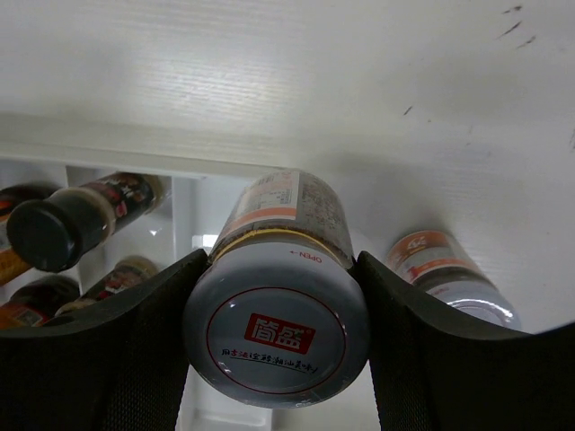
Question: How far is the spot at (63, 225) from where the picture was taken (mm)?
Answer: The depth of the spot at (63, 225) is 178 millimetres.

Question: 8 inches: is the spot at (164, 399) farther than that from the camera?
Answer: no

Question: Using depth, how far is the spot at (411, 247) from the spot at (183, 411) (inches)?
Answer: The spot at (411, 247) and the spot at (183, 411) are 11.0 inches apart.

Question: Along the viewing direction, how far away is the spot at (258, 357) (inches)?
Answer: In this image, the depth of the spot at (258, 357) is roughly 4.4 inches.

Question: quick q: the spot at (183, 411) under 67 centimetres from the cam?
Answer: yes

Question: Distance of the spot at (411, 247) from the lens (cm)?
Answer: The spot at (411, 247) has a depth from the camera of 25.4 centimetres.

